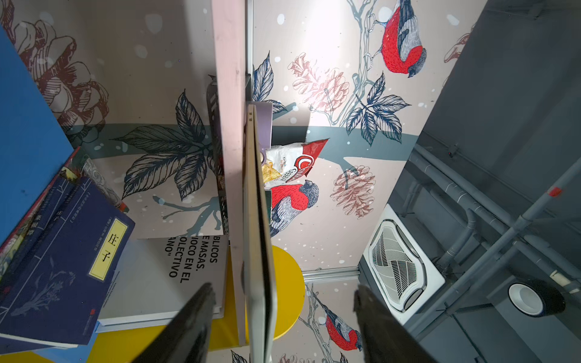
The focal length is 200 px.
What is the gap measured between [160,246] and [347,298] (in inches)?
30.59

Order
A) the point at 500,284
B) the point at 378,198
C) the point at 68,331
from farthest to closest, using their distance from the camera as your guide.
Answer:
1. the point at 500,284
2. the point at 378,198
3. the point at 68,331

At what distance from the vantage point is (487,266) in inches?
58.73

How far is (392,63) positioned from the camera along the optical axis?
1.643ft

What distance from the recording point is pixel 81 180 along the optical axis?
30.8 centimetres

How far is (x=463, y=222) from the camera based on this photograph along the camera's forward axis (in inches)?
66.55

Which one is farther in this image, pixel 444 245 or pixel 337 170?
pixel 444 245

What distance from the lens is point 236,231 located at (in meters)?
0.180

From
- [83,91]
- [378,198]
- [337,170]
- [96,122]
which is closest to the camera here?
[83,91]

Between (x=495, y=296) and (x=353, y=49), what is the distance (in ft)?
6.863

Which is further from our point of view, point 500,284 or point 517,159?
point 517,159

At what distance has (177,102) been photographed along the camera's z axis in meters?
0.494

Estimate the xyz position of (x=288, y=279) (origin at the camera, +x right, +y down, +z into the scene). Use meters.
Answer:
(0.004, 0.226, 0.485)

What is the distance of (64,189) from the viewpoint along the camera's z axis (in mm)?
285

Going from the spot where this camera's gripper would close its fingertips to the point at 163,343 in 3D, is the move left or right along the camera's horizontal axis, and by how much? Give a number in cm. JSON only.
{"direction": "left", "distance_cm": 3.7}

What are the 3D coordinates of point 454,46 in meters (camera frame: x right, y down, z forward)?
(0.403, -0.295, 0.491)

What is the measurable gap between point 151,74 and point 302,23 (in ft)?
1.131

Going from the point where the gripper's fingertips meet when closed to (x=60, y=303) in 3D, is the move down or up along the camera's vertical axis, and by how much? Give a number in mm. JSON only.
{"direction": "down", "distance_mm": 102}

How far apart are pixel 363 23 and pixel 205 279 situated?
608 mm

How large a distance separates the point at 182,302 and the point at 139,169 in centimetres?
38.5

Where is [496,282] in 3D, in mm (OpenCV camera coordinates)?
(1575, 742, 1530)

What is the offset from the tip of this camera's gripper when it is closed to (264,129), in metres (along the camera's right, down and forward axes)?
(-0.040, -0.130, 0.270)

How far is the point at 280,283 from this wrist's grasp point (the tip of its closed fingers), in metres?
0.422

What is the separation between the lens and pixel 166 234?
2.432 feet

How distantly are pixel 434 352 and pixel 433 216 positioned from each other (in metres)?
1.437

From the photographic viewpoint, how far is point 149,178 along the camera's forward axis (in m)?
0.603

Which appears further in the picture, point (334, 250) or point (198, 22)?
point (334, 250)
